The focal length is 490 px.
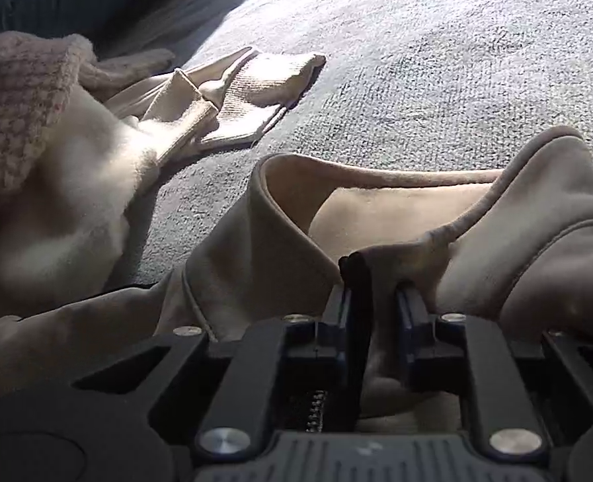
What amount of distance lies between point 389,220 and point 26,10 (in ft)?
2.527

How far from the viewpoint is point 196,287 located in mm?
177

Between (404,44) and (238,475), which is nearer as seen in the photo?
(238,475)

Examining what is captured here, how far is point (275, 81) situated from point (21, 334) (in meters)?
0.218

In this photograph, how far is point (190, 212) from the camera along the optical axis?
0.275 meters

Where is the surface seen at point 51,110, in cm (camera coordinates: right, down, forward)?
(-17.4, -8.5, 30.7)

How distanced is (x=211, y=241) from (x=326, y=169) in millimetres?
58

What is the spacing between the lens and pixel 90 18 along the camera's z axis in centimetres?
72.8

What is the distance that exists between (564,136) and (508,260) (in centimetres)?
4.2

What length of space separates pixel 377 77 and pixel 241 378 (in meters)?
0.237

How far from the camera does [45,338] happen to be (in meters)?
0.216

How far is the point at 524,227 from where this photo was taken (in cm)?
11.0

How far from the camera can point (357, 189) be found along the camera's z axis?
20.9cm

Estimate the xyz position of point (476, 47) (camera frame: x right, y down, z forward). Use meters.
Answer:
(0.099, -0.108, 0.248)

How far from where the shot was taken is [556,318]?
0.088m

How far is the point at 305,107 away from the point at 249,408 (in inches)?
9.59

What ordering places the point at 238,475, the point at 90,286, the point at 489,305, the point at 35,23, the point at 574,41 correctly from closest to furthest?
the point at 238,475 < the point at 489,305 < the point at 574,41 < the point at 90,286 < the point at 35,23

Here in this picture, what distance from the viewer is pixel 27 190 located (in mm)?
301

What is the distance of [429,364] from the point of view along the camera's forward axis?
8.5 centimetres

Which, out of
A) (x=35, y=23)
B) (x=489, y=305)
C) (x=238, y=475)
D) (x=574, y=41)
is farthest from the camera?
(x=35, y=23)

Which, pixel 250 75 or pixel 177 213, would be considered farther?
pixel 250 75

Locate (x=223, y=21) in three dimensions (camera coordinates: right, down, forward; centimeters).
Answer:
(-8.7, -24.1, 51.0)

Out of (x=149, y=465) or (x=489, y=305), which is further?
(x=489, y=305)
